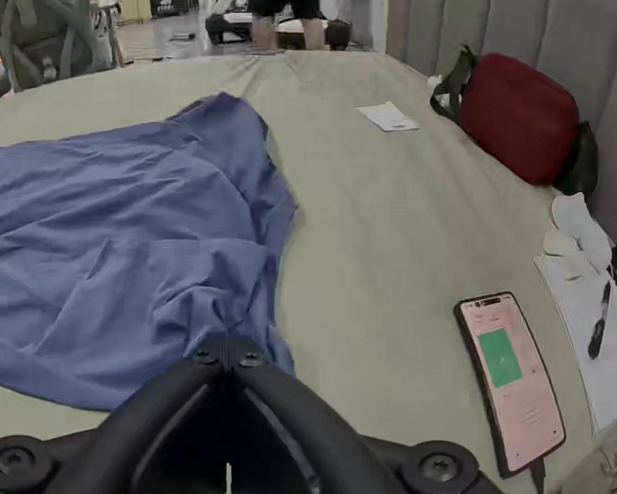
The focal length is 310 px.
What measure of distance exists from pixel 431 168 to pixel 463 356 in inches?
10.94

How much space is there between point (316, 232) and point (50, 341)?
10.81 inches

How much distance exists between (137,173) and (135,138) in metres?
0.109

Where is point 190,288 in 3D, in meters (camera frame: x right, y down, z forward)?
(-0.091, 0.035, 0.228)

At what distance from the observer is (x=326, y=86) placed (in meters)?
0.638

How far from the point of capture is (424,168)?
16.83 inches

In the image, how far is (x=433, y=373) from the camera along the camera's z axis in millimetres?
232

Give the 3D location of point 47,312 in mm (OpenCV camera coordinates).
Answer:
(-225, 69, 202)

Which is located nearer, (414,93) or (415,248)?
(415,248)

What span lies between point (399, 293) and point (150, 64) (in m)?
0.990

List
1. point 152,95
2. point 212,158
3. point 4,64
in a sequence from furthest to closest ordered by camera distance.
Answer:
point 4,64, point 152,95, point 212,158

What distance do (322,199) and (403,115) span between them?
1.030 feet

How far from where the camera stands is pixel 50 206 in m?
0.292

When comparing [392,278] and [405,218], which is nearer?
[392,278]

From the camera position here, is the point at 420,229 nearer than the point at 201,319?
No

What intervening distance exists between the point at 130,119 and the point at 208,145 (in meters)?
0.233

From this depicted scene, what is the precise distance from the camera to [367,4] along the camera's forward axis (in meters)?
2.386

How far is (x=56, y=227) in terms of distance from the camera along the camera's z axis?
0.272m

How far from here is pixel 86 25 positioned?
770 mm

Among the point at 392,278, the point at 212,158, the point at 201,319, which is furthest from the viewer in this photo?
the point at 212,158

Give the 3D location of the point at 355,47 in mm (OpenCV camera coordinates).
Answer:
(616, -2099, 2858)

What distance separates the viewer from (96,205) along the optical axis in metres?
0.293

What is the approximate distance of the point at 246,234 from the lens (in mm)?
306
